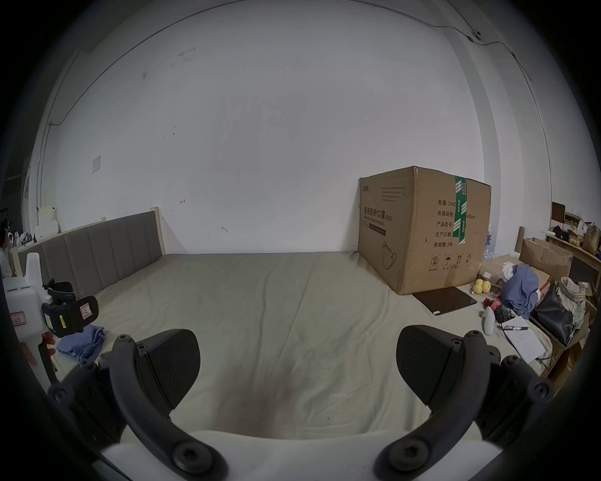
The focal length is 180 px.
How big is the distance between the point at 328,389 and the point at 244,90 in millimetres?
1527

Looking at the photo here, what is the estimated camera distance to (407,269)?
1.948ft

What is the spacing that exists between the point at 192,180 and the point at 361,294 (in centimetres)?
124.3

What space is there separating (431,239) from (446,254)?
124 millimetres

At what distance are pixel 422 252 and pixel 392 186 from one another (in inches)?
11.93

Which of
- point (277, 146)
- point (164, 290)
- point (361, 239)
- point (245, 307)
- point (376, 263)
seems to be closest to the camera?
point (245, 307)

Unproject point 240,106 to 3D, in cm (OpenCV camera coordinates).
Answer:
(-39.9, -89.6, 92.9)

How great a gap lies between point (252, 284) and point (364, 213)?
75.9 cm

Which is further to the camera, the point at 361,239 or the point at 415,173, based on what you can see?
the point at 361,239

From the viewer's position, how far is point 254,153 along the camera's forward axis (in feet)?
3.369

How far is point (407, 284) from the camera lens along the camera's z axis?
0.607 metres

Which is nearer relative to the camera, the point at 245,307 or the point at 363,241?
the point at 245,307

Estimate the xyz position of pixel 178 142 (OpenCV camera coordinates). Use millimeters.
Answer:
(-892, -717, 970)

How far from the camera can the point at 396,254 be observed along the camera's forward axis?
66.1 centimetres

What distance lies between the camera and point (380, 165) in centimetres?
105.1

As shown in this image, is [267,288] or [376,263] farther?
[376,263]

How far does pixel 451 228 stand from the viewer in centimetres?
54.4

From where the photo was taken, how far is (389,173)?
0.686 metres

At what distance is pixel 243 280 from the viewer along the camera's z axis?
76.7cm

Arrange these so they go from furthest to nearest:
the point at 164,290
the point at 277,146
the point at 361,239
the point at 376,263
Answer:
the point at 361,239 > the point at 277,146 > the point at 376,263 > the point at 164,290

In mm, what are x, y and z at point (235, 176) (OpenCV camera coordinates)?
(-424, -421, 1059)

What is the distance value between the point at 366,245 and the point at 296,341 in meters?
0.760

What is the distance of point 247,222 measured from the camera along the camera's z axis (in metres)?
1.138
